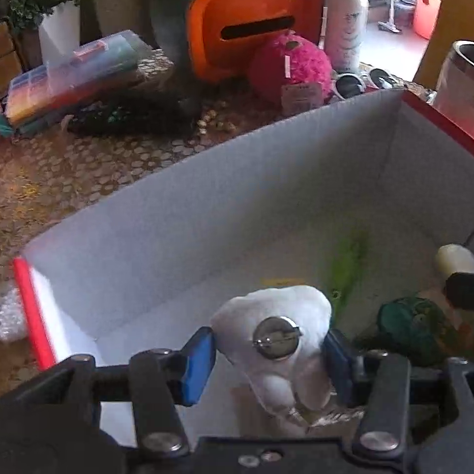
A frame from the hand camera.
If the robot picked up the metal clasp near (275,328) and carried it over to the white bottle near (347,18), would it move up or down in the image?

up

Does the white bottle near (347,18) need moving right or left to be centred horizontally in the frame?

left

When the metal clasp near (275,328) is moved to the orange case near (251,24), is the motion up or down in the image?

up

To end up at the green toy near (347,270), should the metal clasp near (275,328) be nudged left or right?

right

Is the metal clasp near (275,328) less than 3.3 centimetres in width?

yes

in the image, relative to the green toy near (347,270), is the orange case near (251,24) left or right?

left

